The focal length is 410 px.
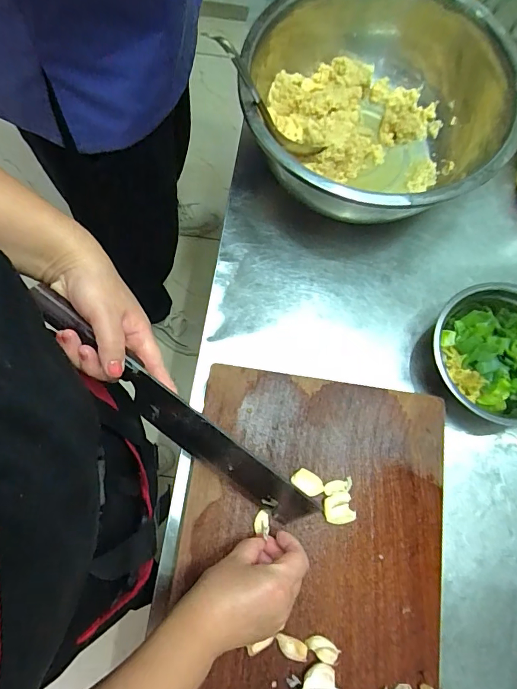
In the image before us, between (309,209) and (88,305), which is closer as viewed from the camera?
(88,305)

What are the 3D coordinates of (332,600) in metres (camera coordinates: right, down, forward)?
(0.075, 0.265, 0.420)

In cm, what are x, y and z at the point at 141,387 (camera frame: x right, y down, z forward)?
(-10.7, 4.0, 36.7)

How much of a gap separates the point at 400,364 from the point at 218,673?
1.290 ft

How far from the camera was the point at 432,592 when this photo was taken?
0.43 metres

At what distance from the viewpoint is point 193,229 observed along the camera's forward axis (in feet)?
4.55

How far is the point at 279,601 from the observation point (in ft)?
1.12

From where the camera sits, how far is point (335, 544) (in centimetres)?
43.5

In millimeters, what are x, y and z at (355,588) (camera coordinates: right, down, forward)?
(100, 255, 425)

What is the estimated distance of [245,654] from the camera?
15.61 inches

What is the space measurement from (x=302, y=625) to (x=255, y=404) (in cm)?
23.0

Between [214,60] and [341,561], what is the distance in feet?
5.71

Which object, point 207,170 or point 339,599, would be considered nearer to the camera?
point 339,599

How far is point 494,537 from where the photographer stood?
0.48 meters

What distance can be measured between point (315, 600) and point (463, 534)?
191 mm

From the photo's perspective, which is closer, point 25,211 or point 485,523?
point 25,211

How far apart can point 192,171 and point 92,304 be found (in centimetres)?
118.6

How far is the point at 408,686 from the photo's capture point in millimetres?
400

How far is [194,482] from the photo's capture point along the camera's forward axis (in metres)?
0.43

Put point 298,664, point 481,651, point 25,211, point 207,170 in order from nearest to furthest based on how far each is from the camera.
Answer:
point 25,211, point 298,664, point 481,651, point 207,170

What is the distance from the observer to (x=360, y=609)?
41.8cm

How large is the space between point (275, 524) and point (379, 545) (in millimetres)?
112

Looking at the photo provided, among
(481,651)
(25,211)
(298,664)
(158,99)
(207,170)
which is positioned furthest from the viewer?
(207,170)
